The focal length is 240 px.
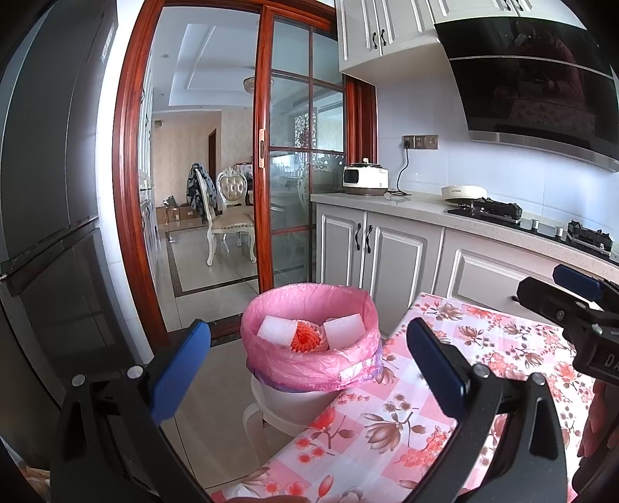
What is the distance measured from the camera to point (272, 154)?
4.218 feet

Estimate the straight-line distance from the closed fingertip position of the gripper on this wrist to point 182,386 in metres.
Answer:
0.077

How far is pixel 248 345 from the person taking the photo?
1.098 feet

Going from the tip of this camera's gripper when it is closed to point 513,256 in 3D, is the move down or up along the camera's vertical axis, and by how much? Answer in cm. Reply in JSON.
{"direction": "up", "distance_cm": 3.0}

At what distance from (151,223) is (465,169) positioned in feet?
9.879

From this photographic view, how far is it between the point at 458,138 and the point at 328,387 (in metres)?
1.385

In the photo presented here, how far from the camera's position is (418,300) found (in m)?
0.581

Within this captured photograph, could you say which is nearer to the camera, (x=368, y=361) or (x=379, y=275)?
(x=368, y=361)

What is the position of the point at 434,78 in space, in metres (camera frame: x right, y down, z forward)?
(0.763, -1.074, 1.003)

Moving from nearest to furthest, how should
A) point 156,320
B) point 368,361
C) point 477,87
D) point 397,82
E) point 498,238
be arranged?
1. point 368,361
2. point 498,238
3. point 477,87
4. point 156,320
5. point 397,82

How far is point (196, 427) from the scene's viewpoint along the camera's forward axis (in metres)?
0.721

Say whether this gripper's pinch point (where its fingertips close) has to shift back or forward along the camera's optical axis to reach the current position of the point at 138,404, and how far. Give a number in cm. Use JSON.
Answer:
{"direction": "back", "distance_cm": 8.3}

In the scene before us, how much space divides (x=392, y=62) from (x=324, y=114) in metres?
0.596

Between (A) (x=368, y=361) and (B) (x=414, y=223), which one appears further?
(B) (x=414, y=223)

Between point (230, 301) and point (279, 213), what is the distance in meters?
0.824

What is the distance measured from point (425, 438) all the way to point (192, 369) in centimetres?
31.4

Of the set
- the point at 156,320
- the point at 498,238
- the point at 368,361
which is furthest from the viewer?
the point at 156,320

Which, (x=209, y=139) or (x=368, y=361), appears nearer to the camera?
(x=368, y=361)

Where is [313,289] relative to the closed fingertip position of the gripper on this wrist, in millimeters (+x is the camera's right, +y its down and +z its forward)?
(10, 42, 389)

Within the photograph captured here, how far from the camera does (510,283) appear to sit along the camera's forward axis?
55.4cm

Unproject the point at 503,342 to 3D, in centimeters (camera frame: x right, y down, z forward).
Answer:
(42.6, 19.2, 36.6)

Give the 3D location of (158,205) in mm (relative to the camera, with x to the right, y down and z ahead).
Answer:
(-3415, -1124, 4556)

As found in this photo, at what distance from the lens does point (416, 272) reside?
87.3 centimetres

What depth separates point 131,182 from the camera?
0.851 metres

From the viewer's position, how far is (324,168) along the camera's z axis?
1.540 m

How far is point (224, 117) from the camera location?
13.639ft

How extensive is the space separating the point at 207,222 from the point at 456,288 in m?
2.435
